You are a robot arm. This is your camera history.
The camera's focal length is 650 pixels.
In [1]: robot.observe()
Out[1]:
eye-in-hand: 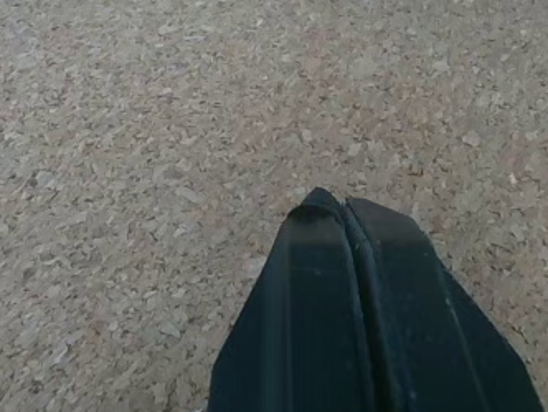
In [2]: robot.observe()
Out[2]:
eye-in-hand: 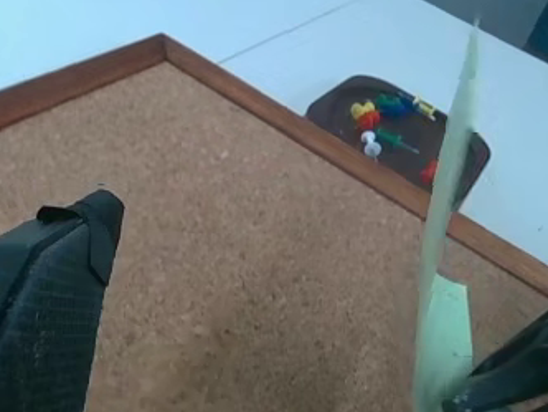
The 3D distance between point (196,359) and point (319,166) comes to twelve centimetres.
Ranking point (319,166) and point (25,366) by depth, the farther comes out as point (319,166).
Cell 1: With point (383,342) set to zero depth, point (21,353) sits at three centimetres.
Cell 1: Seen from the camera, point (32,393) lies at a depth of nine centimetres.
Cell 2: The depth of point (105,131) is twenty-six centimetres.
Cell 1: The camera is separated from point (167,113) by thirteen centimetres.
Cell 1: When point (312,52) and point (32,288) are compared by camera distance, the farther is point (312,52).
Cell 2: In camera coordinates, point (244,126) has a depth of twenty-nine centimetres.
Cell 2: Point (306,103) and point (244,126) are seven centimetres apart.
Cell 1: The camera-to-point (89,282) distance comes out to eleven centimetres.
